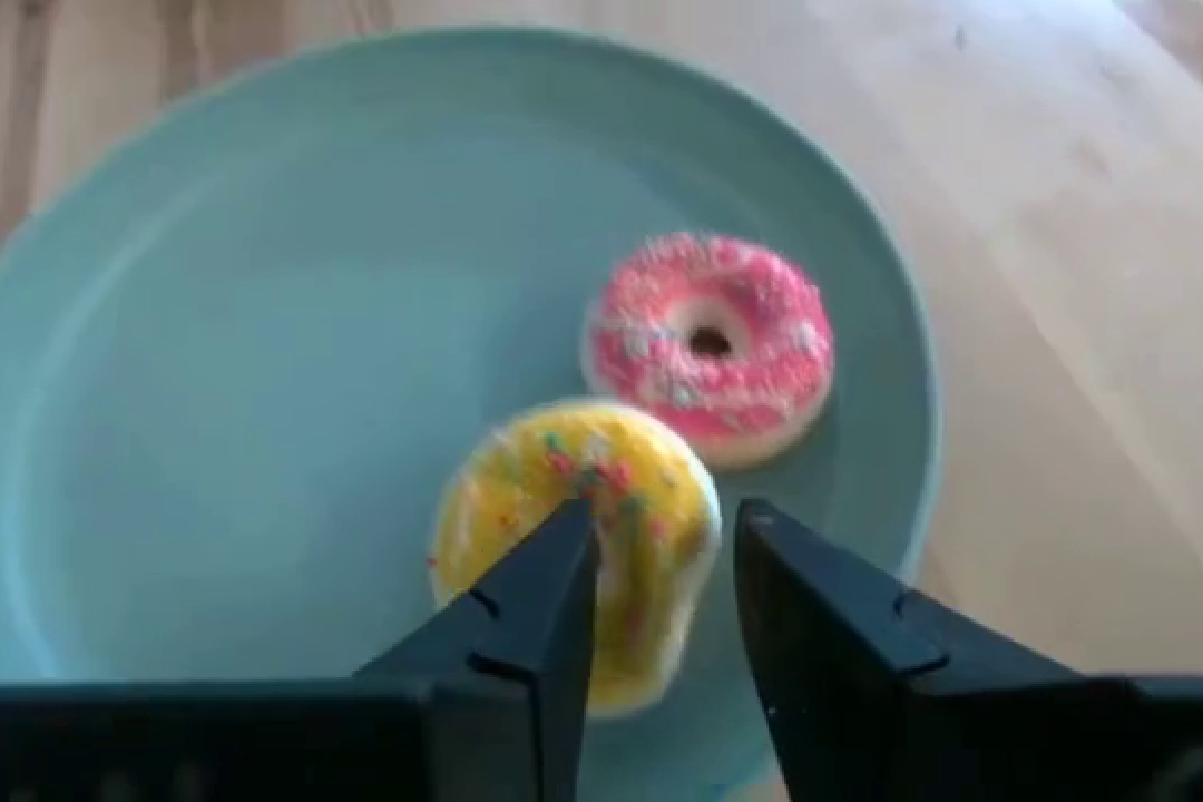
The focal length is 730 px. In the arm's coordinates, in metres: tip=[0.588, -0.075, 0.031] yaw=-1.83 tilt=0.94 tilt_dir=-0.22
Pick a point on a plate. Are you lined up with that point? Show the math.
Plate: pixel (212, 335)
Spot straight below the gripper: (674, 527)
Error right in the image: about -0.095 m
Error up in the image: about 0.053 m
Image right, in the arm's axes = (cos(yaw), sin(yaw)) = (cos(-1.83), sin(-1.83)) = (-0.256, -0.967)
Image up, in the arm's axes = (-sin(yaw), cos(yaw)) = (0.967, -0.256)
Move = error right * image right + error up * image up = -0.095 * (-0.256, -0.967) + 0.053 * (0.967, -0.256) = (0.076, 0.078) m
Target = tip + move = (0.588, -0.075) + (0.076, 0.078) = (0.664, 0.003) m
Distance to move = sqrt(0.076^2 + 0.078^2) = 0.109 m
Lined up (within 0.02 m)? 0.109 >= 0.02, so no
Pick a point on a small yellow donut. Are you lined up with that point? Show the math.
Small yellow donut: pixel (644, 495)
Spot straight below the gripper: (674, 527)
Error right in the image: about -0.004 m
Error up in the image: about 0.002 m
Image right, in the arm's axes = (cos(yaw), sin(yaw)) = (cos(-1.83), sin(-1.83)) = (-0.256, -0.967)
Image up, in the arm's axes = (-sin(yaw), cos(yaw)) = (0.967, -0.256)
Move = error right * image right + error up * image up = -0.004 * (-0.256, -0.967) + 0.002 * (0.967, -0.256) = (0.003, 0.003) m
Target = tip + move = (0.588, -0.075) + (0.003, 0.003) = (0.591, -0.072) m
Distance to move = sqrt(0.003^2 + 0.003^2) = 0.004 m
Lined up (within 0.02 m)? 0.004 < 0.02, so yes
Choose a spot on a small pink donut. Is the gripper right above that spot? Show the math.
Small pink donut: pixel (709, 348)
Spot straight below the gripper: (674, 527)
Error right in the image: about 0.009 m
Error up in the image: about 0.039 m
Image right, in the arm's axes = (cos(yaw), sin(yaw)) = (cos(-1.83), sin(-1.83)) = (-0.256, -0.967)
Image up, in the arm's axes = (-sin(yaw), cos(yaw)) = (0.967, -0.256)
Move = error right * image right + error up * image up = 0.009 * (-0.256, -0.967) + 0.039 * (0.967, -0.256) = (0.035, -0.019) m
Target = tip + move = (0.588, -0.075) + (0.035, -0.019) = (0.623, -0.094) m
Distance to move = sqrt(0.035^2 + (-0.019)^2) = 0.040 m
Lined up (within 0.02 m)? 0.040 >= 0.02, so no
